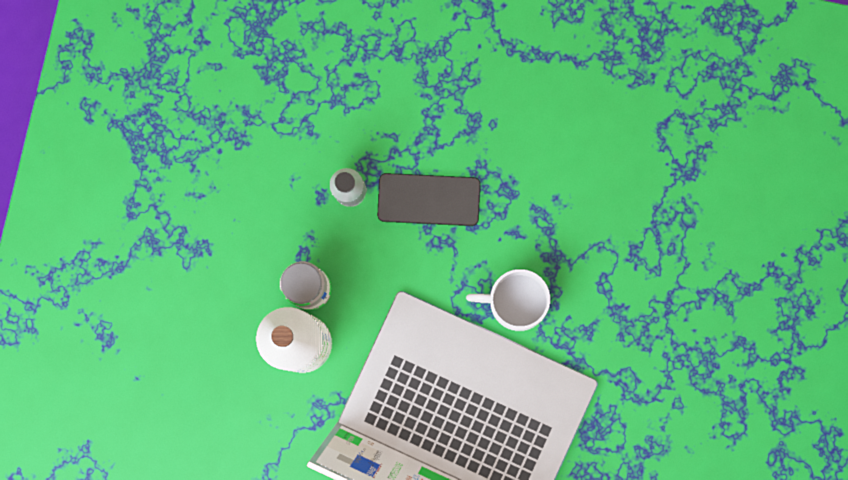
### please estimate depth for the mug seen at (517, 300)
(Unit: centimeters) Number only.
313

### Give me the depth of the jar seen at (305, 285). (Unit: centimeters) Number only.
299

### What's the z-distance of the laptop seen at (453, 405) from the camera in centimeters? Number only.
311

